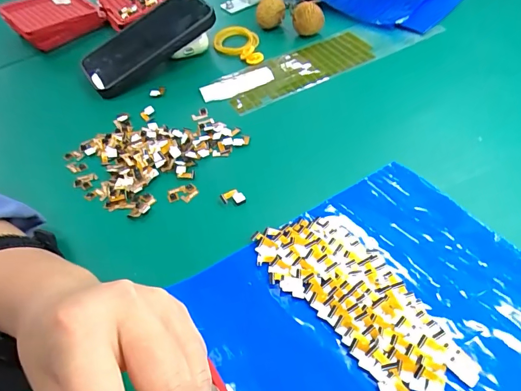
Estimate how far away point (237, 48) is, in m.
0.472
